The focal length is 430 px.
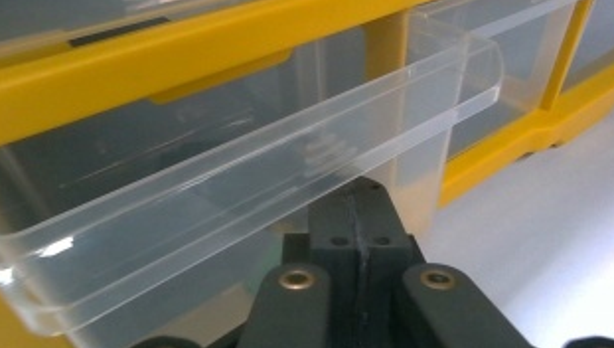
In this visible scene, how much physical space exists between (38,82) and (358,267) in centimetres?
6.8

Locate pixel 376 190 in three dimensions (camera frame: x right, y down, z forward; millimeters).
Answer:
(16, 4, 98)

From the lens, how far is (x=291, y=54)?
124 mm

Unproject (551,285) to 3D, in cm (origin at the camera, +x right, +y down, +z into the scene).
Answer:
(10.0, 4.5, 17.4)

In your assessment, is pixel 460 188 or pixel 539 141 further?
pixel 539 141

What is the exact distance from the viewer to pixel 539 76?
0.22 meters

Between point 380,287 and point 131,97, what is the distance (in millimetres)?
64

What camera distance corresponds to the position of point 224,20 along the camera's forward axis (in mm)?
95

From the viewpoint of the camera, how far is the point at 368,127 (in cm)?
8.6

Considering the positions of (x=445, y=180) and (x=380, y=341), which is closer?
(x=380, y=341)

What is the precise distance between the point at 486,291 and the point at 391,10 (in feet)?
0.38

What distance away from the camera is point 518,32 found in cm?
18.3

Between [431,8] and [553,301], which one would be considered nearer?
[431,8]

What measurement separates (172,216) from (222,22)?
0.160 feet

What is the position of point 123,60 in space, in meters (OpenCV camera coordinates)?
(-0.037, -0.023, 0.086)

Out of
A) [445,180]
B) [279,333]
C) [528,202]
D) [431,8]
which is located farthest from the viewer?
[528,202]

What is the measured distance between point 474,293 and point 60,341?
9.5cm

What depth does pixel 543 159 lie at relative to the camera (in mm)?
237

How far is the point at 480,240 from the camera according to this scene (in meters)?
0.19

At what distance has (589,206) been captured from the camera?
20.8 cm

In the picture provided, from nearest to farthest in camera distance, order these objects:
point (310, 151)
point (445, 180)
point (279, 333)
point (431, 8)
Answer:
1. point (279, 333)
2. point (310, 151)
3. point (431, 8)
4. point (445, 180)

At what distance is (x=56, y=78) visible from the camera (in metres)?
0.08

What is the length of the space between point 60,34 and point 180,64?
2.3cm
